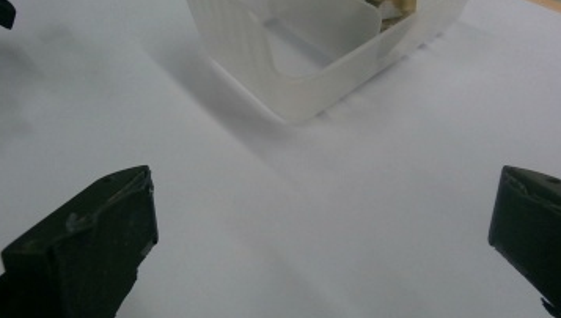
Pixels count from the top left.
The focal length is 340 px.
range to the spot at (253,77): 23.9 cm
the spot at (95,145) distance to camera: 25.6 cm
the spot at (365,306) depth value: 18.0 cm
far object the spot at (238,110) vs the spot at (506,282): the spot at (238,110)
front-most of the spot at (107,156), the spot at (487,225): the spot at (487,225)
